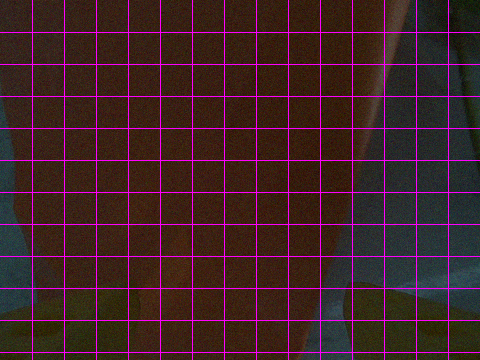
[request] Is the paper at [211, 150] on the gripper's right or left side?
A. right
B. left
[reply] B.
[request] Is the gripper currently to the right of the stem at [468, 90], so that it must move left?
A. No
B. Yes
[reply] A.
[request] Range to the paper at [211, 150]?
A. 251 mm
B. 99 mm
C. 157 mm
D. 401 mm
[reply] C.
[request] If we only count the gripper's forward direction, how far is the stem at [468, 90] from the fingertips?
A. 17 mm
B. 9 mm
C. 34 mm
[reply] C.
